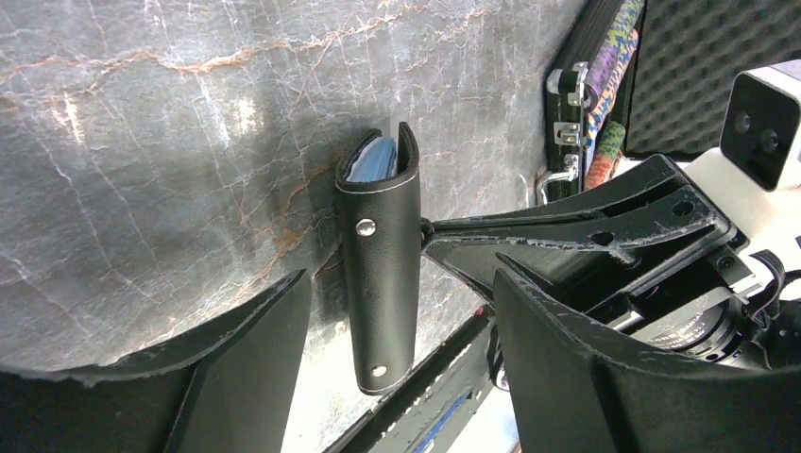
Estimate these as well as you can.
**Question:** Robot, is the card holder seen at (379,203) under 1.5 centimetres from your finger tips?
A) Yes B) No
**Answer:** B) No

